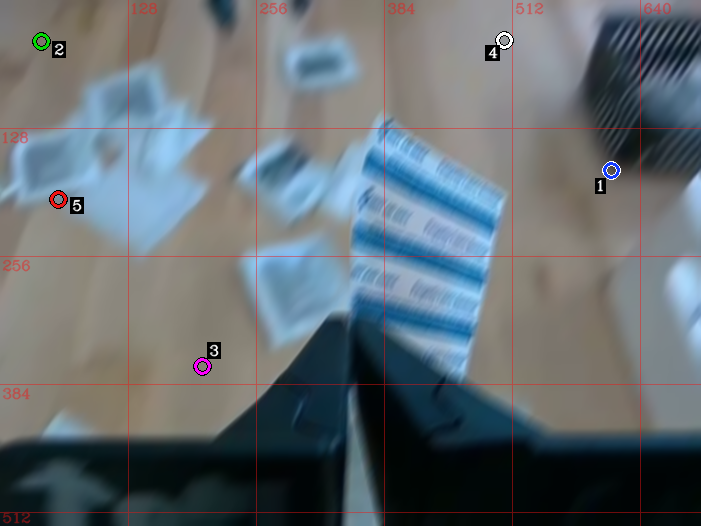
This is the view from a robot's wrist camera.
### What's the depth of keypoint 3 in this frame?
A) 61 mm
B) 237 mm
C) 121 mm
B

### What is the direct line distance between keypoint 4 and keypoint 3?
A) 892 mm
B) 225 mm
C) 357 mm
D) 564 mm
C

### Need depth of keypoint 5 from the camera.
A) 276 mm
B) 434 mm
A

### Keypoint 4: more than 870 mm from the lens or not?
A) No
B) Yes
A

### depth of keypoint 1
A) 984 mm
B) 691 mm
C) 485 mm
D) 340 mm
D

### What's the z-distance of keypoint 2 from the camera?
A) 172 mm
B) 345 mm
B

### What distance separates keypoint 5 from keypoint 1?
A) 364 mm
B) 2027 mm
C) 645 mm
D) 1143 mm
A

